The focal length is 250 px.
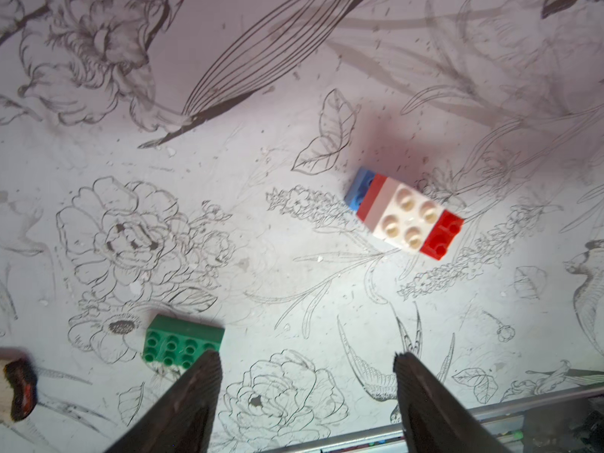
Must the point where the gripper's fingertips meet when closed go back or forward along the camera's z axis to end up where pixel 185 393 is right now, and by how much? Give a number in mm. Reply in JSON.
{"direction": "back", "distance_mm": 22}

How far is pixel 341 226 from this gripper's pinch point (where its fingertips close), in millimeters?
142

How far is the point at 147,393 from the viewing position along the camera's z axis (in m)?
0.27

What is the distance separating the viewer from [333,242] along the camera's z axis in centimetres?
23.0

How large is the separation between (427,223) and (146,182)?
20.8 centimetres

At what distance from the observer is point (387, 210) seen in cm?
14.1

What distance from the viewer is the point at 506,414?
30.7cm

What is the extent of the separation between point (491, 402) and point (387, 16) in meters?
0.40

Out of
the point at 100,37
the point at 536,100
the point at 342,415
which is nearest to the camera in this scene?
the point at 100,37

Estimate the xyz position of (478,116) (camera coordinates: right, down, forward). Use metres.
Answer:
(0.145, -0.085, 0.202)

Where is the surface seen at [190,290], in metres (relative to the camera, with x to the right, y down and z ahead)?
(-0.101, 0.055, 0.238)

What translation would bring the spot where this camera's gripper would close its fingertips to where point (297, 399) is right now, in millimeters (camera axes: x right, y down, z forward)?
(-8, 129, 188)

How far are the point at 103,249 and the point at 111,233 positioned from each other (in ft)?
0.06

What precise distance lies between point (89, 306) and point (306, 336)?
0.20m

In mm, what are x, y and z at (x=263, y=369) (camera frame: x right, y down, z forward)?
(-40, 139, 269)

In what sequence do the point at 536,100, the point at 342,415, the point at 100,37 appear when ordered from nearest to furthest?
1. the point at 100,37
2. the point at 536,100
3. the point at 342,415

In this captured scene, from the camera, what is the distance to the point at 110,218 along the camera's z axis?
0.21 m

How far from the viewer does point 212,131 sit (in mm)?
198

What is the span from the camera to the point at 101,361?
0.26m

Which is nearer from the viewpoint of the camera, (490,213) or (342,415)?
(490,213)

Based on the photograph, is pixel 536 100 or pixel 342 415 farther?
pixel 342 415

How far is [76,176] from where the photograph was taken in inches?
7.99

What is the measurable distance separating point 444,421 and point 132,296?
257 millimetres

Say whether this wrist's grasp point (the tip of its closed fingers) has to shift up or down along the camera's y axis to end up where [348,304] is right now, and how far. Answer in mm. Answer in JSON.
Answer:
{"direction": "down", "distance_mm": 23}

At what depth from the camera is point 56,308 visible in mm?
237

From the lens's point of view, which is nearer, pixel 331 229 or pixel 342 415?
pixel 331 229

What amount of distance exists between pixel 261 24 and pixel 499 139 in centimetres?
20.9
